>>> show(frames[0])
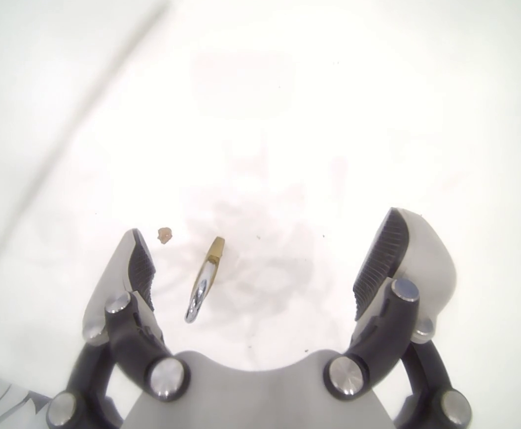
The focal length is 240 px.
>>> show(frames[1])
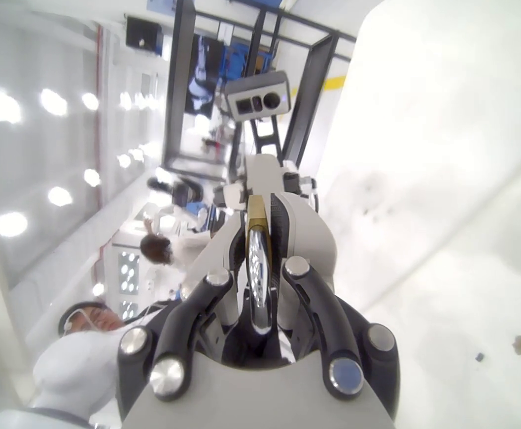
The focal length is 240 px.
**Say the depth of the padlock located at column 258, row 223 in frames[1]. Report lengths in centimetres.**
10.3

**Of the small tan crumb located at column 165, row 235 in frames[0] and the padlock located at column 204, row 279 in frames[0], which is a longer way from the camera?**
small tan crumb

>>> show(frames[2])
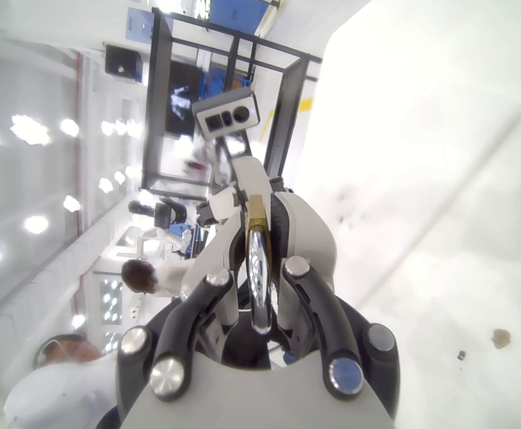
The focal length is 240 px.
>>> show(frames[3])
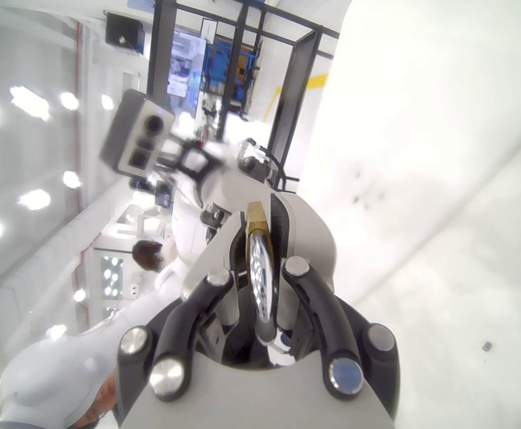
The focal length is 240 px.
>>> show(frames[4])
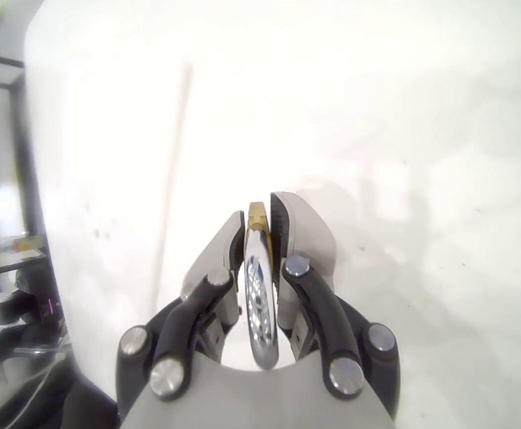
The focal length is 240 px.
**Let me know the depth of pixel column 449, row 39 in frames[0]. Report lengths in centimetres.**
15.1

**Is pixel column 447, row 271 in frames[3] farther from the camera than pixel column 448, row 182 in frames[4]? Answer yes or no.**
Yes

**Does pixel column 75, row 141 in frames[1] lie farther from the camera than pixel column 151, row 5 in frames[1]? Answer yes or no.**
Yes

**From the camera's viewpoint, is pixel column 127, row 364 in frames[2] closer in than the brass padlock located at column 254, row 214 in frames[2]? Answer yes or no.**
Yes

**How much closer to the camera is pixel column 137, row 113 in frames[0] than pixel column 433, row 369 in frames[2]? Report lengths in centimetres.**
2.8

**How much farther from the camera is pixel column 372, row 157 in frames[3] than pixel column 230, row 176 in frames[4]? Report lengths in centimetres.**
13.8

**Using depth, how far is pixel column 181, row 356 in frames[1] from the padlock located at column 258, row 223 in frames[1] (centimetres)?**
5.7

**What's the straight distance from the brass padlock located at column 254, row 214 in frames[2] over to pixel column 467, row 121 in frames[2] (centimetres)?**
21.0

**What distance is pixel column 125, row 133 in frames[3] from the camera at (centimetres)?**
18.2

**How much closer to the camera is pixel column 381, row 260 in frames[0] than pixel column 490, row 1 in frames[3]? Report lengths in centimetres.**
8.7

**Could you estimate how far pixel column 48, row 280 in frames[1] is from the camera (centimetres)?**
345.0

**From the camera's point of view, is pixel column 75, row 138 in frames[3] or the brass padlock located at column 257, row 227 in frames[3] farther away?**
pixel column 75, row 138 in frames[3]

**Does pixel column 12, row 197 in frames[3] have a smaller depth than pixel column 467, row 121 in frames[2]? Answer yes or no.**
No

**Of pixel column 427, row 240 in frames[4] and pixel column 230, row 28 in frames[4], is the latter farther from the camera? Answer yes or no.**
Yes

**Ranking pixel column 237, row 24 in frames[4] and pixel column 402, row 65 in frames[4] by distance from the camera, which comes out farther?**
pixel column 237, row 24 in frames[4]

